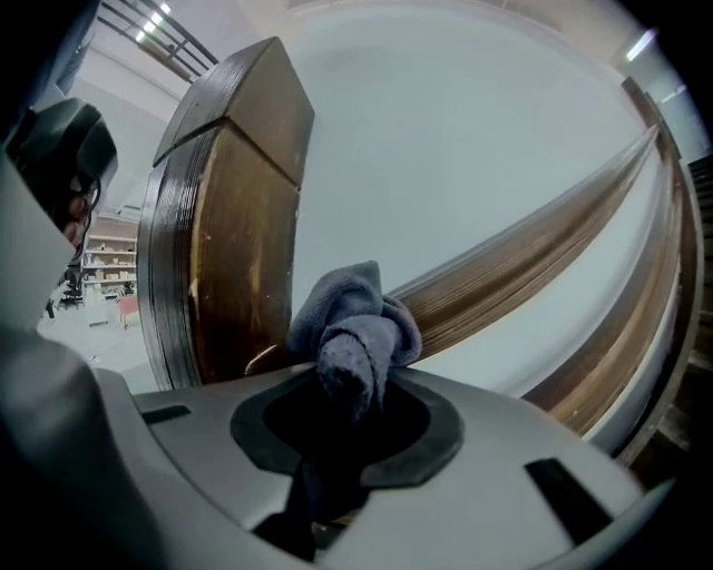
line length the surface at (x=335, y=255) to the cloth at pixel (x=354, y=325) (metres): 0.134
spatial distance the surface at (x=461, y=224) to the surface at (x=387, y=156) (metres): 0.129
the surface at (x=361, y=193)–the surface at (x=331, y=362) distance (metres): 0.193
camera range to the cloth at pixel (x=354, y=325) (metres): 0.083
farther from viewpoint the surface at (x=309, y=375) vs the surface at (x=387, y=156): surface at (x=387, y=156)
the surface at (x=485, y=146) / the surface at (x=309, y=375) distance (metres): 0.334
